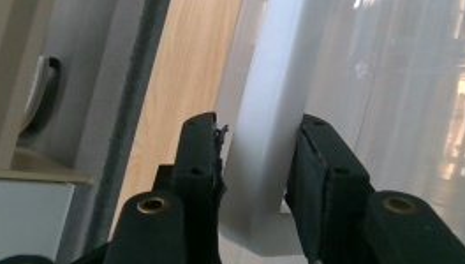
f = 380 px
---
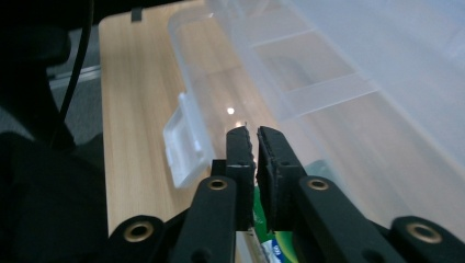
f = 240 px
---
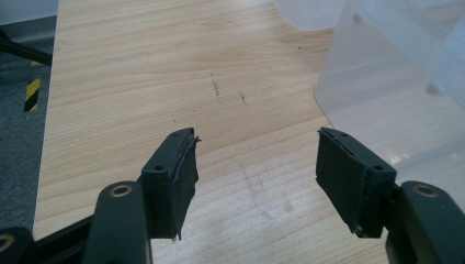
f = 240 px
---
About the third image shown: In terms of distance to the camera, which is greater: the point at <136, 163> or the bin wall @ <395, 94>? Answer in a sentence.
The point at <136, 163> is further.
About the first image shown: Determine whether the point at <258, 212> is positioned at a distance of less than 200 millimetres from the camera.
Yes.
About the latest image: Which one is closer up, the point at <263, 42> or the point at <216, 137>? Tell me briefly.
The point at <216, 137>, by the look of it.
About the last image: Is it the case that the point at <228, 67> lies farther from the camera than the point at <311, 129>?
Yes.
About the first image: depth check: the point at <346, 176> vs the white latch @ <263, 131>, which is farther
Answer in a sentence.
My answer is the white latch @ <263, 131>.
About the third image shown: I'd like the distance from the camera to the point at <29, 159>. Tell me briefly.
865 millimetres, roughly.
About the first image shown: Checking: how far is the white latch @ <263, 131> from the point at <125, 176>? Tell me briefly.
About 435 millimetres, straight-line.
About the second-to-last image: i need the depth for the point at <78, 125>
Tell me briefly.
1091 millimetres from the camera.
